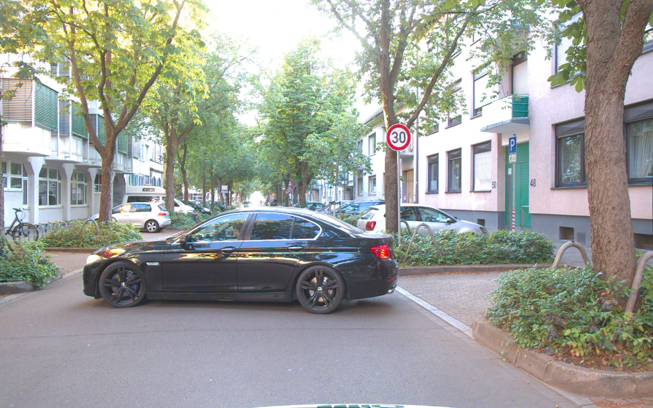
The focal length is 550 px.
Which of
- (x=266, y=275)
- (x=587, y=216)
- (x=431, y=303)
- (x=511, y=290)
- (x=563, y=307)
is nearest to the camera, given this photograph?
(x=563, y=307)

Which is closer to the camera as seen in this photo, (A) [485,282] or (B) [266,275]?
(B) [266,275]

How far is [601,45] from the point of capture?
5.24 metres

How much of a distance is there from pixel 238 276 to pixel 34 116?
767 inches

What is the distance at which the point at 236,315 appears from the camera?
7454 millimetres

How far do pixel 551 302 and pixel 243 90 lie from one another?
27450 mm

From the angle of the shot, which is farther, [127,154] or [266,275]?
[127,154]

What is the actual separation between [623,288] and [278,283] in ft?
14.3

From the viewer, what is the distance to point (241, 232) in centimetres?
826

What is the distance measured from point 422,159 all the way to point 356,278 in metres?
24.0

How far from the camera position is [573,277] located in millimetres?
5527

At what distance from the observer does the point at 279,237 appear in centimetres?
943

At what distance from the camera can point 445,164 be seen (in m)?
27.1

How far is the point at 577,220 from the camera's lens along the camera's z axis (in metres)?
16.0

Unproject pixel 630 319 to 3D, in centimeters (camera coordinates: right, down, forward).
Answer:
(257, 97, 473)

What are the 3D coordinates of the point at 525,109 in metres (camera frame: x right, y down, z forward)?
(6.57, -2.95, 18.59)

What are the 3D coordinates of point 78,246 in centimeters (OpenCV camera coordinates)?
(-780, 133, 1687)

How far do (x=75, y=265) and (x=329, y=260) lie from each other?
8.88m

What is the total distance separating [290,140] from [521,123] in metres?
19.9

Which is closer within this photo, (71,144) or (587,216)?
(587,216)

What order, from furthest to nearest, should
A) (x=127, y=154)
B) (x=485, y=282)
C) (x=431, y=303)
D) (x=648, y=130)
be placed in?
1. (x=127, y=154)
2. (x=648, y=130)
3. (x=485, y=282)
4. (x=431, y=303)

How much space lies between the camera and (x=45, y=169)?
28.6 m

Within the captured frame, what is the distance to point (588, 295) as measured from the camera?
5.18 m
